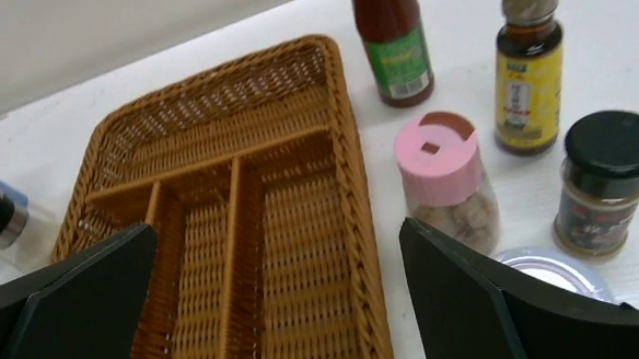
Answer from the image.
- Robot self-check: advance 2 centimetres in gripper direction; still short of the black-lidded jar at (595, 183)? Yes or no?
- Yes
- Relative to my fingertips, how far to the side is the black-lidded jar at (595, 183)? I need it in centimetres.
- Estimate: 15.6 centimetres to the right.
